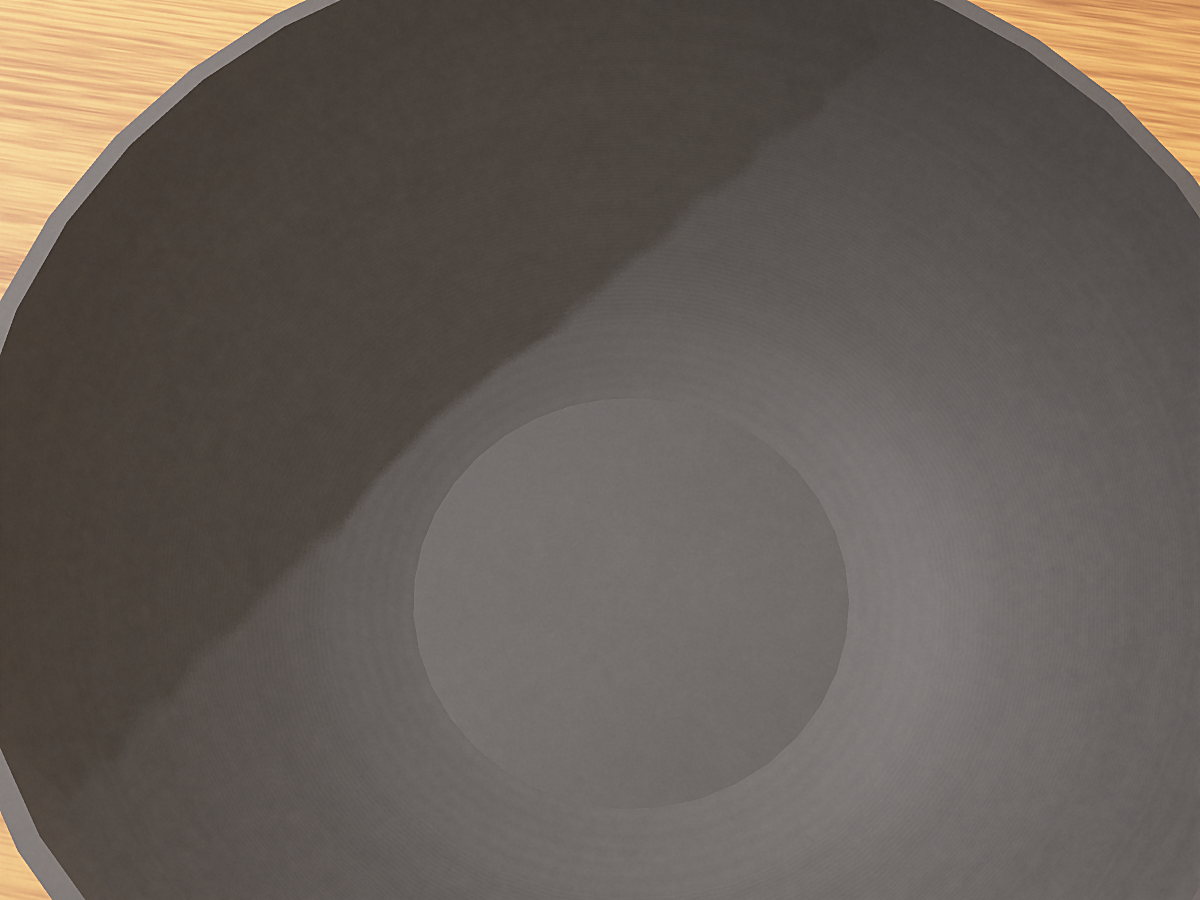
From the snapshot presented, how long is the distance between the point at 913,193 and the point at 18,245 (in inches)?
6.87

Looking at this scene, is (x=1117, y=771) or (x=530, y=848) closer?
(x=1117, y=771)

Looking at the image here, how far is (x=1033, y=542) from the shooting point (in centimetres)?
25.0

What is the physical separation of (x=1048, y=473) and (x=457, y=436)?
103mm

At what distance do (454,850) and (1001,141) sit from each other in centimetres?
14.5

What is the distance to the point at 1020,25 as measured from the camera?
1.050ft

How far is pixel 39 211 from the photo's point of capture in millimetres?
304

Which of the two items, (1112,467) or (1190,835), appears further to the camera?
(1112,467)

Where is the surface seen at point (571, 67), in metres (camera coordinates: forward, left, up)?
(0.265, 0.005, 0.067)

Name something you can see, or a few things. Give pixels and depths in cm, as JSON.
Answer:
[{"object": "bowl", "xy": [609, 468], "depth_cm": 27.3}]

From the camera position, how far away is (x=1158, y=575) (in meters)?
0.229

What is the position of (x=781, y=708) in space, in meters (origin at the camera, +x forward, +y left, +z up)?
(0.253, -0.030, -0.043)

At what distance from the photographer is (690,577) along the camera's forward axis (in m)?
0.263

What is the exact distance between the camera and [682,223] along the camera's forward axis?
27.8 centimetres

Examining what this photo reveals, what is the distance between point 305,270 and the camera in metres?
0.264

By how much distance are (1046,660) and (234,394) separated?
141mm

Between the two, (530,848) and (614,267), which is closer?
(530,848)

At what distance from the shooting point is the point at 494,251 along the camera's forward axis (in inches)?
10.91
